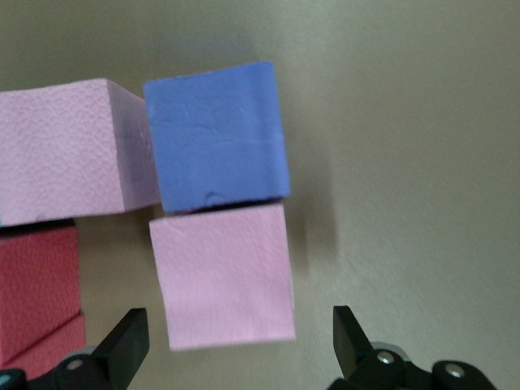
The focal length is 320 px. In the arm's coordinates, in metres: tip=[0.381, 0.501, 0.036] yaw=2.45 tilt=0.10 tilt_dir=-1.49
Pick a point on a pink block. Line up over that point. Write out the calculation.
Pink block: pixel (223, 272)
Going straight down, the gripper lands at: (241, 310)
Gap right in the image: about -0.004 m
Gap up in the image: about 0.027 m
Image right, in the arm's axes = (cos(yaw), sin(yaw)) = (cos(2.45), sin(2.45)) = (-0.770, 0.638)
Image up, in the arm's axes = (-sin(yaw), cos(yaw)) = (-0.638, -0.770)
Move = gap right * image right + gap up * image up = -0.004 * (-0.770, 0.638) + 0.027 * (-0.638, -0.770) = (-0.014, -0.023) m
New position = tip + move = (0.381, 0.501) + (-0.014, -0.023) = (0.367, 0.478) m
Length of the move = sqrt((-0.014)^2 + (-0.023)^2) = 0.027 m
Lined up before the move (within 0.02 m)? 0.027 >= 0.02, so no
